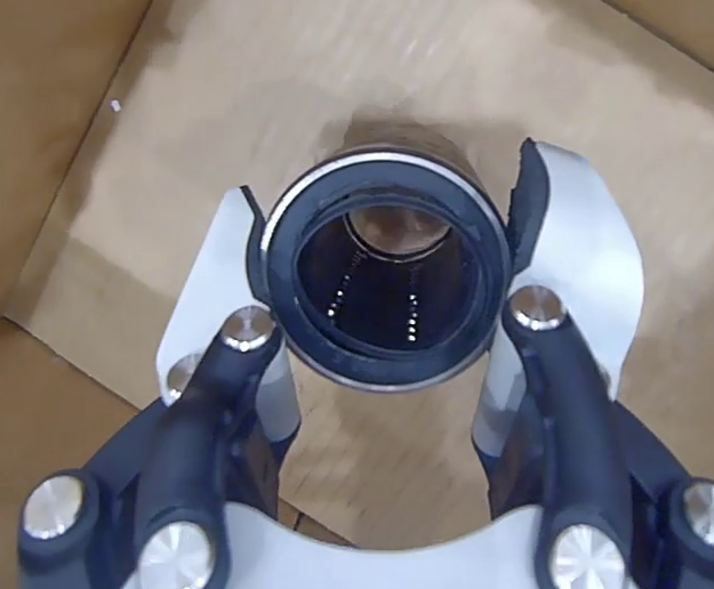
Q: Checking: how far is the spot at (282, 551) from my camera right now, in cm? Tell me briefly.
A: The z-distance from the camera to the spot at (282, 551) is 7 cm.
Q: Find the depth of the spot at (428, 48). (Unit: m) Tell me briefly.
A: The spot at (428, 48) appears at a camera distance of 0.16 m.
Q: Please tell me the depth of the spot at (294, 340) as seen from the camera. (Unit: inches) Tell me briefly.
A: The distance from the camera to the spot at (294, 340) is 4 in.
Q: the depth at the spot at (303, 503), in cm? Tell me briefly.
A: The spot at (303, 503) appears at a camera distance of 23 cm.
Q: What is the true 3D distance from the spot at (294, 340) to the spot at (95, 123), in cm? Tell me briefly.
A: Going straight from the spot at (294, 340) to the spot at (95, 123) covers 14 cm.
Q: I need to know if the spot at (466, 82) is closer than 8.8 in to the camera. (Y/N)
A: Y
